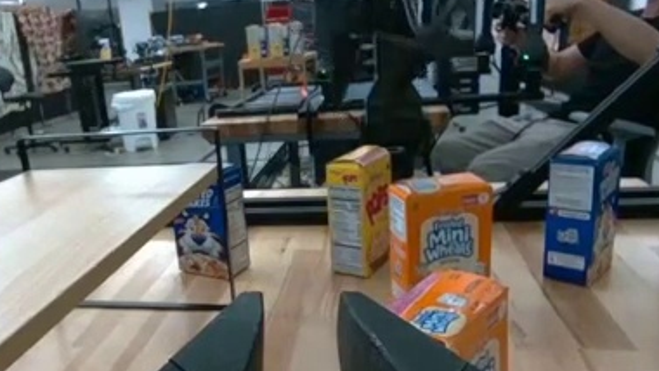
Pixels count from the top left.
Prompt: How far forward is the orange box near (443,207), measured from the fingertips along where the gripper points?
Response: About 33.4 centimetres, forward only.

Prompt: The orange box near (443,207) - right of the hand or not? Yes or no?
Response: yes

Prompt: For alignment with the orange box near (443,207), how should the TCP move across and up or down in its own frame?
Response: Move 14.0 centimetres to the right and 8.8 centimetres down.

